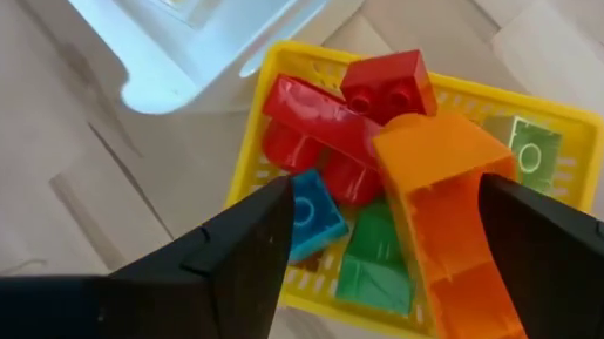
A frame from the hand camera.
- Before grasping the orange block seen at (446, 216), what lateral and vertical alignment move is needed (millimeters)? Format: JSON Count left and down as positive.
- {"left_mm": -13, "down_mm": 1}
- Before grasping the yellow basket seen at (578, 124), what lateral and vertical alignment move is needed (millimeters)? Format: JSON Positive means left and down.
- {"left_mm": -84, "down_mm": -1}
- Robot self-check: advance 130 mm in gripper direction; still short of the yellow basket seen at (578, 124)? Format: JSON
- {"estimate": false}
